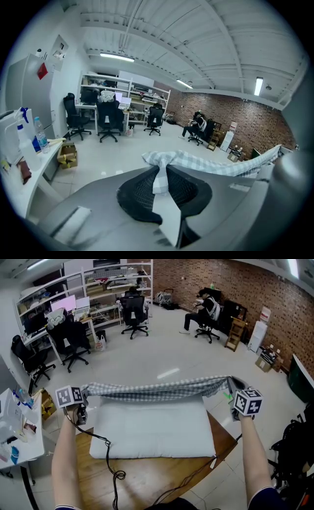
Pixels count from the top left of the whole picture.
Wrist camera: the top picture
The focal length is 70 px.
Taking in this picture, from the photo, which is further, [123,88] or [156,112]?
[123,88]

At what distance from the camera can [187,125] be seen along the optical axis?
4.514 meters

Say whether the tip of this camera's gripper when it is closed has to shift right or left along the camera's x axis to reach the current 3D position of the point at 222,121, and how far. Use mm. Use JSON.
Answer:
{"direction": "right", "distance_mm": 2970}

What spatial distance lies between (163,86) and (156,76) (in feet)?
11.202

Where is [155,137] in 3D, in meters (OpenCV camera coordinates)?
(-0.099, 0.357, 2.531)

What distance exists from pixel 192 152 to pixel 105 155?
2213mm

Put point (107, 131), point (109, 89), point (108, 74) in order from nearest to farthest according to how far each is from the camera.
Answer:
point (107, 131)
point (109, 89)
point (108, 74)

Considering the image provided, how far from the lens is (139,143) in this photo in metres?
1.913

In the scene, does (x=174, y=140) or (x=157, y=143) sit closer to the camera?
(x=157, y=143)

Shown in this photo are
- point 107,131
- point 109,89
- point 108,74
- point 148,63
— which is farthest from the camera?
point 108,74

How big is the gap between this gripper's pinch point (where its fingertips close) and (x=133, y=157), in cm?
151.2

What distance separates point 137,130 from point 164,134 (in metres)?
1.078

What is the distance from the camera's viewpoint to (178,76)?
3396 mm

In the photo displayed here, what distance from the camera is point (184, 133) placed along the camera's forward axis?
2.865 meters

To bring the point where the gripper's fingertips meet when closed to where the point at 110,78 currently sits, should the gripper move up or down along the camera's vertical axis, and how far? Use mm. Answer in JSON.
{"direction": "up", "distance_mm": 1893}

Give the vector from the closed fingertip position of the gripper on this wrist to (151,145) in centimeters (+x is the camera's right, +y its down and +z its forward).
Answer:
(-20.6, 46.7, 185.3)

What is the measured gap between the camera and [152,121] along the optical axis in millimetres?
2480

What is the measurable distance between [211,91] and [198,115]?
6.418ft

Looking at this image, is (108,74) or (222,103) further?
(108,74)

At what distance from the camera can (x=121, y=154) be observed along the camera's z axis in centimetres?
139.4

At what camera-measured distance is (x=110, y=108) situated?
1.401 m

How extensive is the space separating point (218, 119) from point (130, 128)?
12.574ft

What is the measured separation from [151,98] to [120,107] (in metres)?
1.942

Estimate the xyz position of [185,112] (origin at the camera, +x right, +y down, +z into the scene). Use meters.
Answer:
(1.748, -0.941, 4.665)

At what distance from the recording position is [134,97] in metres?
2.824

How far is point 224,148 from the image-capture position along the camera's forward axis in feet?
7.946

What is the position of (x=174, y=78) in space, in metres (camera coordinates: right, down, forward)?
(0.858, -2.576, 3.450)
